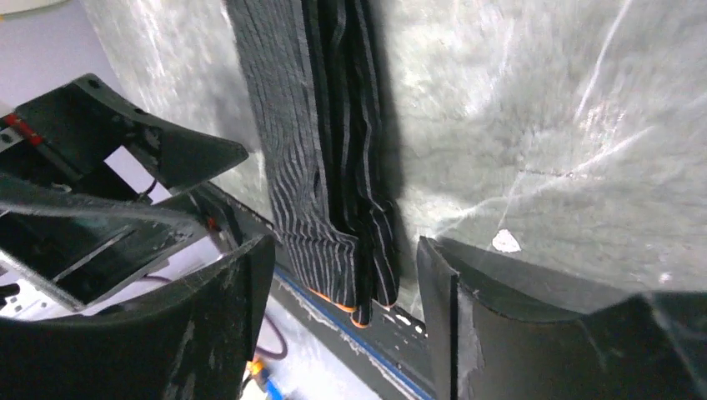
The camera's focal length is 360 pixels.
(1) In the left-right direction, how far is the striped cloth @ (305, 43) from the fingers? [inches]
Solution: 0.5 in to the left
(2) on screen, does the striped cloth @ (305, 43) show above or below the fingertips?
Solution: above
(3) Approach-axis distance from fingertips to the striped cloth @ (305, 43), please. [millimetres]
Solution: around 43 mm
